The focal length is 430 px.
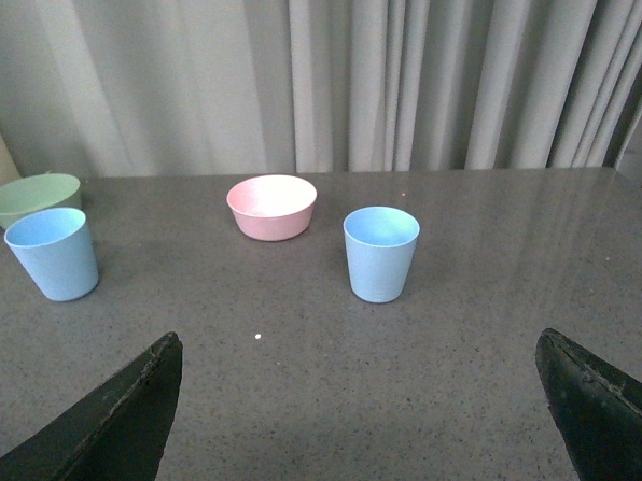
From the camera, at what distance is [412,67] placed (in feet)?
2.084

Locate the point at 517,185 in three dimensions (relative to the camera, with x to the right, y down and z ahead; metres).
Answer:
(0.324, -0.091, 0.704)

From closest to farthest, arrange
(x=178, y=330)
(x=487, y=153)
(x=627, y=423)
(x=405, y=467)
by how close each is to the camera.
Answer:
1. (x=627, y=423)
2. (x=405, y=467)
3. (x=178, y=330)
4. (x=487, y=153)

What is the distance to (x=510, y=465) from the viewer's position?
1.008 feet

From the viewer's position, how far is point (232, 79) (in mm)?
665

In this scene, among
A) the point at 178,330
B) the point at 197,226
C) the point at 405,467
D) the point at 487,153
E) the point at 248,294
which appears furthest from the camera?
the point at 487,153

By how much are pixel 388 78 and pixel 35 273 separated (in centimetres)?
52.5

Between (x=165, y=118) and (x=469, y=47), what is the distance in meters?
0.497

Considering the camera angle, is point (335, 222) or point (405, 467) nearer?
point (405, 467)

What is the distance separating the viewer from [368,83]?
2.126ft

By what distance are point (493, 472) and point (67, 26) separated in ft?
2.430

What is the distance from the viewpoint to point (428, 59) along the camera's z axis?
25.75 inches

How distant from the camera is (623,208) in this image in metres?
0.634

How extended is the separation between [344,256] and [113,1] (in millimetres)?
487

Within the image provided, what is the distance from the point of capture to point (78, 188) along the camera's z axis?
0.618m

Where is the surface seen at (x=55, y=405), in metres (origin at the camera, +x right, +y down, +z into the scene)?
(-0.222, 0.138, 0.354)

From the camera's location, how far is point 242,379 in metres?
0.375

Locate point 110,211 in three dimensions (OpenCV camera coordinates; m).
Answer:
(-0.315, -0.044, 0.640)

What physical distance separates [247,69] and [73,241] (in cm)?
37.1

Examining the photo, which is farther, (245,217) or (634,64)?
(634,64)

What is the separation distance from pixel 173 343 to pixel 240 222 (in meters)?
0.473

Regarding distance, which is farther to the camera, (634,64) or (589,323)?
(634,64)

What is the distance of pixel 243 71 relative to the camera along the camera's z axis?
2.160 ft
